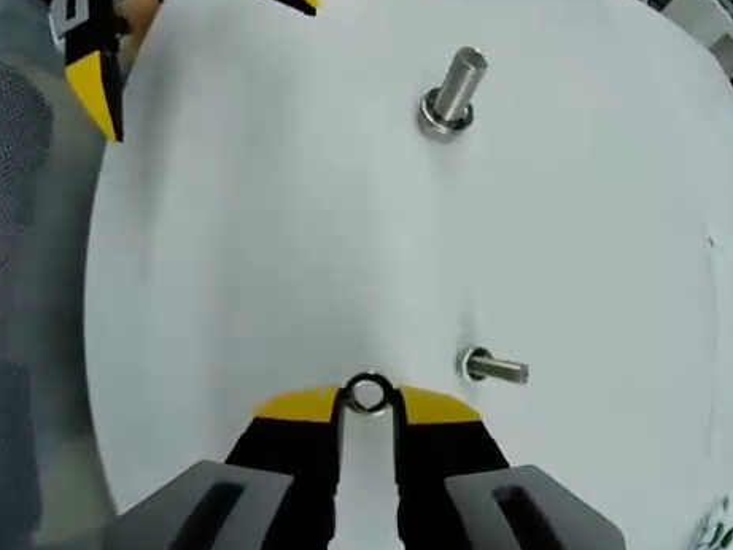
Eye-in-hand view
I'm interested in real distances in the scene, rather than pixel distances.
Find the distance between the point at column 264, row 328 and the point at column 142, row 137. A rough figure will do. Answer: Between the point at column 264, row 328 and the point at column 142, row 137, the distance is 16 cm.
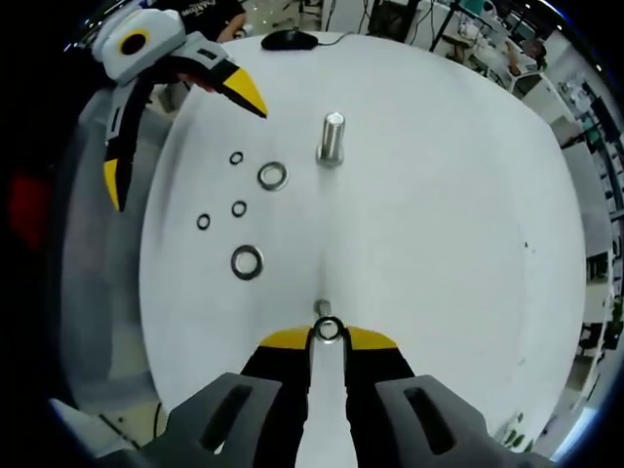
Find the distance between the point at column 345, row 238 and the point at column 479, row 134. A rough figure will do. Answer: Between the point at column 345, row 238 and the point at column 479, row 134, the distance is 32 cm.
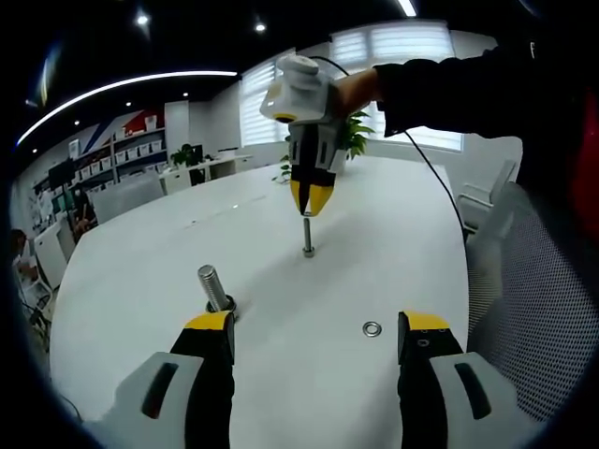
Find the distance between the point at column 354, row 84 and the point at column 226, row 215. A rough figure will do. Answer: Between the point at column 354, row 84 and the point at column 226, row 215, the distance is 43 cm.
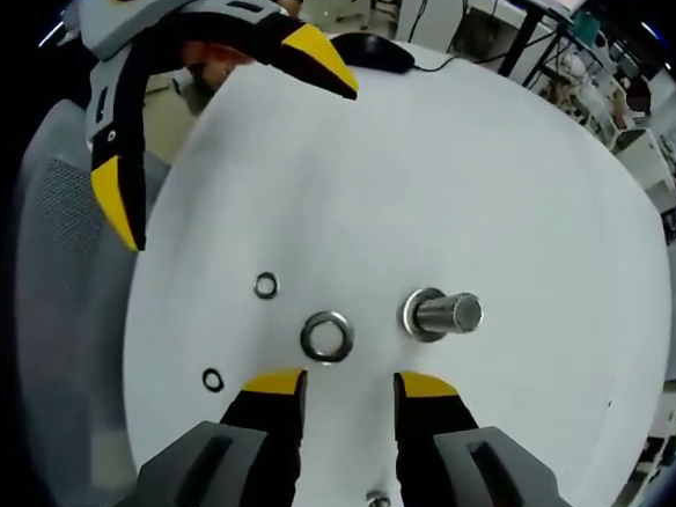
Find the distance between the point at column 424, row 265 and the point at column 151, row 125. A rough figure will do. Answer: Between the point at column 424, row 265 and the point at column 151, row 125, the distance is 113 cm.
